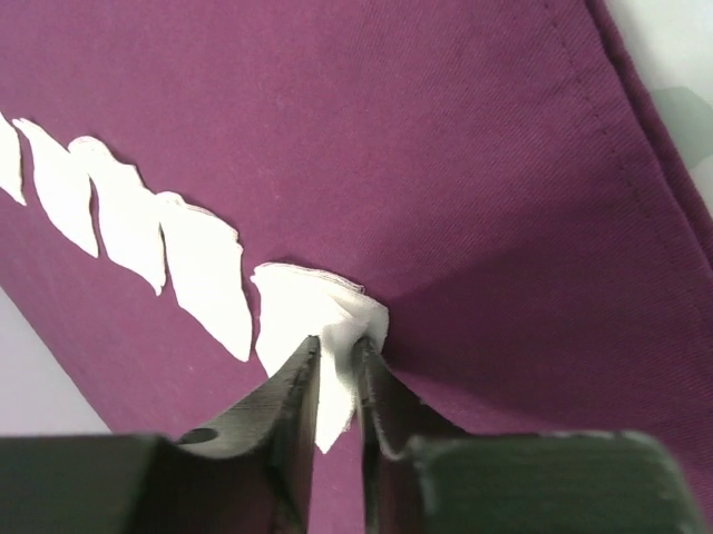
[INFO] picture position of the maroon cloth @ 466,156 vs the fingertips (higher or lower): higher
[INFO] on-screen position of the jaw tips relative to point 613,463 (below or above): above
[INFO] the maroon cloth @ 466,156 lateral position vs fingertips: right by 1.2 inches
